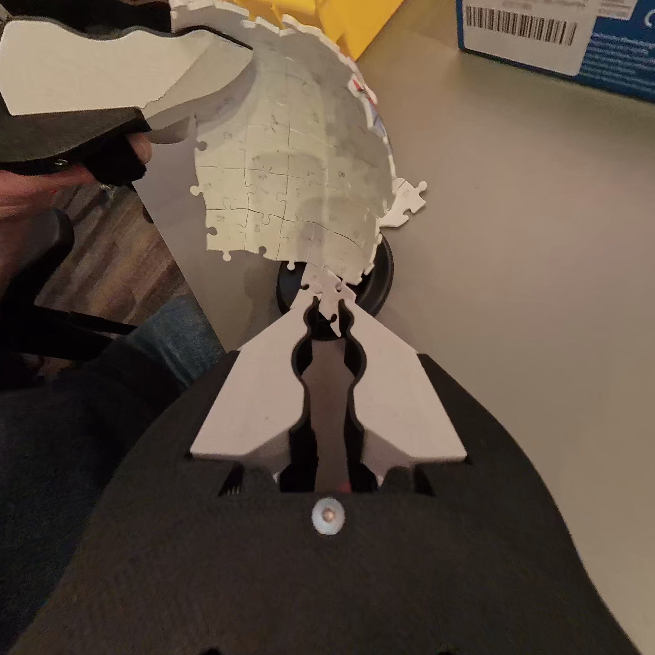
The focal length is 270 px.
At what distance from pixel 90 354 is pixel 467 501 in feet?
1.620

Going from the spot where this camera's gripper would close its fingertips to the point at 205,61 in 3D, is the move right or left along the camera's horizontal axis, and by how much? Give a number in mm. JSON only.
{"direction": "left", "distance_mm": 49}

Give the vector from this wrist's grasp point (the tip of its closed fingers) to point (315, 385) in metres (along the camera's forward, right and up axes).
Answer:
(0.033, -0.009, -0.054)

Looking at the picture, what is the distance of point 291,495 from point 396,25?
32.7 cm

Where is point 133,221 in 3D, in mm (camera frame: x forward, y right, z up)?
(1776, -1251, 682)

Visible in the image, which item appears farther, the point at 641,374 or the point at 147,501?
the point at 641,374

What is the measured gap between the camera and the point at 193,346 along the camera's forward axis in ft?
0.865

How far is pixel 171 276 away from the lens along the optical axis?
147.0 cm

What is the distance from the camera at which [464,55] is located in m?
0.187

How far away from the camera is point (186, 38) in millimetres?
105

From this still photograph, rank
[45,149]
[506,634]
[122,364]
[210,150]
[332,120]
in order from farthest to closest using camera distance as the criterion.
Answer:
[122,364]
[210,150]
[332,120]
[45,149]
[506,634]

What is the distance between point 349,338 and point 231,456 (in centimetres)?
5.6

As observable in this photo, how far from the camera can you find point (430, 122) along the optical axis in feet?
0.619

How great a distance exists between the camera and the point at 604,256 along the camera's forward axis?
132mm

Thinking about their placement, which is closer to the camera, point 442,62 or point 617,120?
point 617,120

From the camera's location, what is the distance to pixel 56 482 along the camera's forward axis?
0.145 meters

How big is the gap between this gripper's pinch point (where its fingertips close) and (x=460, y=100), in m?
0.164

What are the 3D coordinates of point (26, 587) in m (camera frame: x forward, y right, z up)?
(0.115, -0.126, -0.109)

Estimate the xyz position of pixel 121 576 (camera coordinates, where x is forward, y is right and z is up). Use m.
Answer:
(0.042, -0.032, -0.038)

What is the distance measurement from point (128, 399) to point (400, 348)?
0.228 metres

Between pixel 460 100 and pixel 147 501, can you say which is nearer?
pixel 147 501

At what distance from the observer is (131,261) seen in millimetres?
1684

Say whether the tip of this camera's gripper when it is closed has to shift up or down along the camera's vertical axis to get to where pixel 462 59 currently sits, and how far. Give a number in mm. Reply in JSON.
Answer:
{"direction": "up", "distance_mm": 168}

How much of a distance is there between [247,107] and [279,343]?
0.130 meters

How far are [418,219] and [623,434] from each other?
0.146 meters

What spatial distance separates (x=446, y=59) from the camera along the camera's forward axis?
7.61 inches

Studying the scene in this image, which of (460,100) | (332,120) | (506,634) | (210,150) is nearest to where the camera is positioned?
(506,634)
